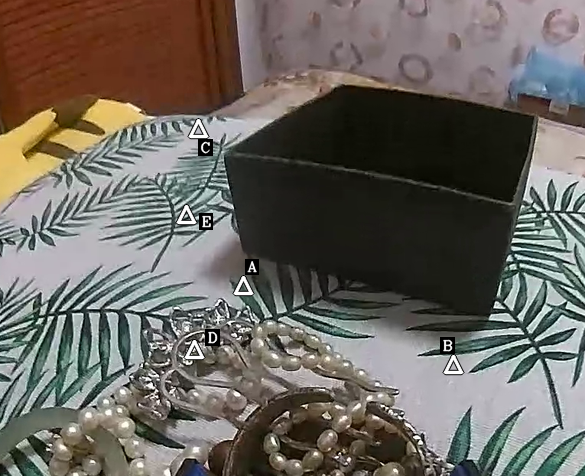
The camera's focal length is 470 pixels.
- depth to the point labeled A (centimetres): 22.0
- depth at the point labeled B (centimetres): 16.8
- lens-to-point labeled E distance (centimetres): 28.5
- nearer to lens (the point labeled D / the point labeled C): point labeled D
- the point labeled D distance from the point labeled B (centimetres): 10.1
